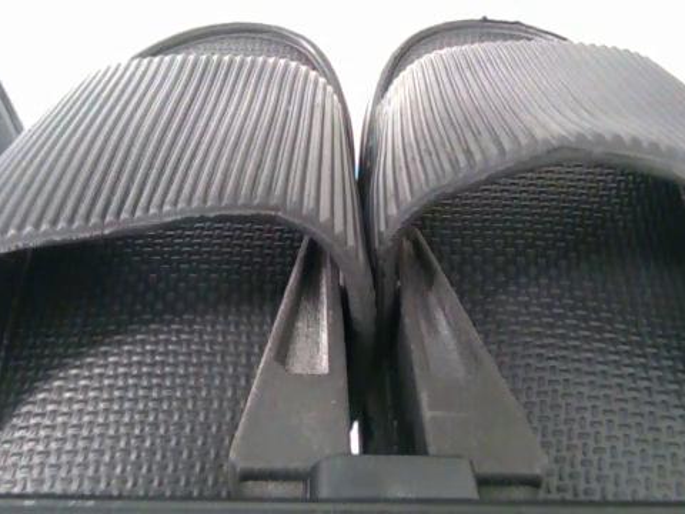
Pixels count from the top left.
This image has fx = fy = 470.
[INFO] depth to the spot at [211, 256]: 12 cm
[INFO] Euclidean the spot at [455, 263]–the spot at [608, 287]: 4 cm
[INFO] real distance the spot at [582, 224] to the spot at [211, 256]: 10 cm
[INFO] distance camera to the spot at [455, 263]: 12 cm
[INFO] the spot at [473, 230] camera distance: 12 cm
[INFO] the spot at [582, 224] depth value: 13 cm
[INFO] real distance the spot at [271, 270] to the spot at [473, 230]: 5 cm
